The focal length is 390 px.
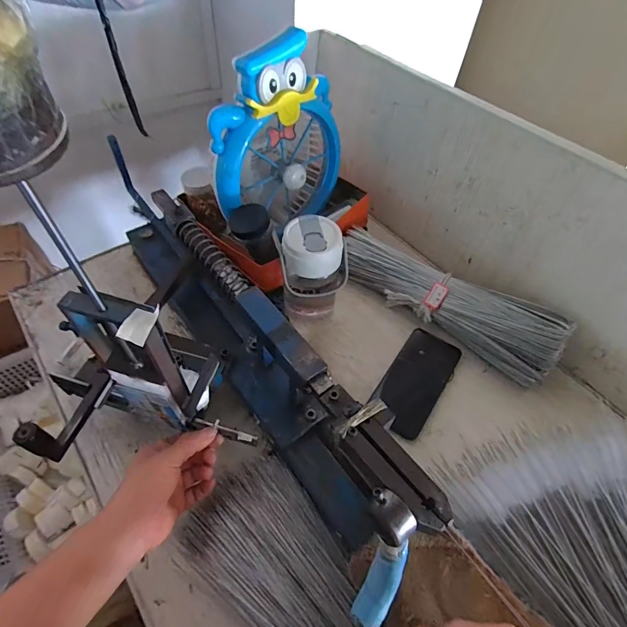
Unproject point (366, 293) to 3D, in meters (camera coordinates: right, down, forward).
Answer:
(0.088, -0.033, 0.637)

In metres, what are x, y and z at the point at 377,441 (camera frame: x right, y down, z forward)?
(0.056, 0.111, 0.338)

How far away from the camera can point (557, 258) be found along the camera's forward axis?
1.687 ft

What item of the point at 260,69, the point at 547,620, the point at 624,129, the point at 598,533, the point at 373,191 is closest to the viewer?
the point at 547,620

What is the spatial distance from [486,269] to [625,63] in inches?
27.04

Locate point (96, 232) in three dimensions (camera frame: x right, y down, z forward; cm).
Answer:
(-55.1, -20.6, 98.4)

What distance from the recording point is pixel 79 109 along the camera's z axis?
0.76 m

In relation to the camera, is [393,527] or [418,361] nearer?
[393,527]

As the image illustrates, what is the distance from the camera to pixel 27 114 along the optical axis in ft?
0.50

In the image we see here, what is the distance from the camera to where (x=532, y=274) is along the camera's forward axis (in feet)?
1.83

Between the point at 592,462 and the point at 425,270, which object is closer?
the point at 592,462

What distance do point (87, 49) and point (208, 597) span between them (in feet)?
2.87

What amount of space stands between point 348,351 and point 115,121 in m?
0.71

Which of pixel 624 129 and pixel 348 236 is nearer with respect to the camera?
pixel 348 236

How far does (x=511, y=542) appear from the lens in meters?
0.39

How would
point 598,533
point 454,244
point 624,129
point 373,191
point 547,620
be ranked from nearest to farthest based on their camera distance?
point 547,620, point 598,533, point 454,244, point 373,191, point 624,129

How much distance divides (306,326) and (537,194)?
35.9 centimetres

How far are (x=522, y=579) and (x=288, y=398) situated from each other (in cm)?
29.5

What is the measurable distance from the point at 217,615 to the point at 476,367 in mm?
439

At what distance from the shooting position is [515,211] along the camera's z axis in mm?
526

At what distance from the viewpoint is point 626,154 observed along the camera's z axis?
929 mm

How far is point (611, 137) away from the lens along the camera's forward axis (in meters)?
0.93

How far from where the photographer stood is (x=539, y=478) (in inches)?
15.98
